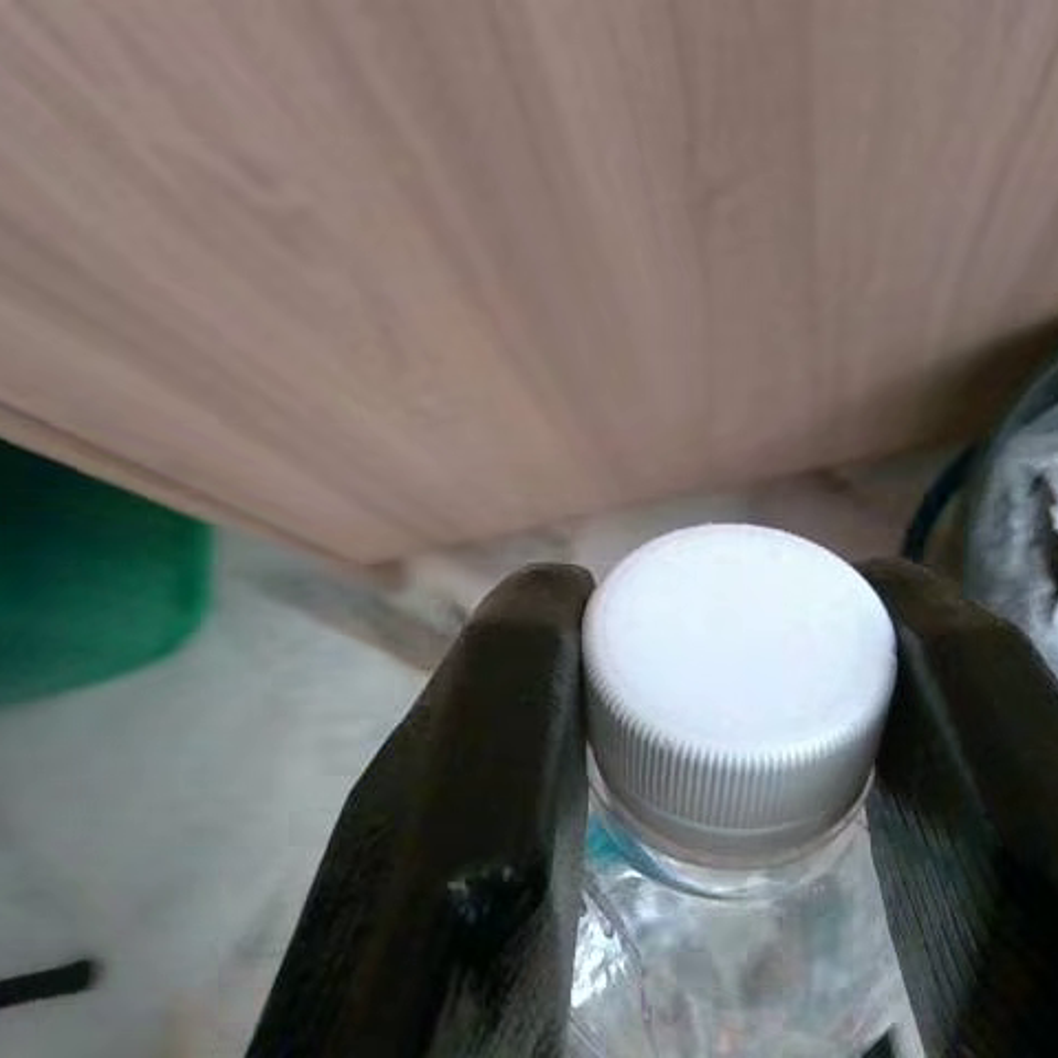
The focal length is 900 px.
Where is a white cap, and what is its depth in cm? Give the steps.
Location: (737, 644)
Endpoints: (739, 525), (739, 860)
Apparent size = 860 - 525 = 335 px
Real size ≈ 3.3 cm
Depth = focal length × real size / apparent size = 900 × 3.3 / 335 = 8.9 cm
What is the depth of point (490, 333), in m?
0.412
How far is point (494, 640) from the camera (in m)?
0.075
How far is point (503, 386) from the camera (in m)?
0.467
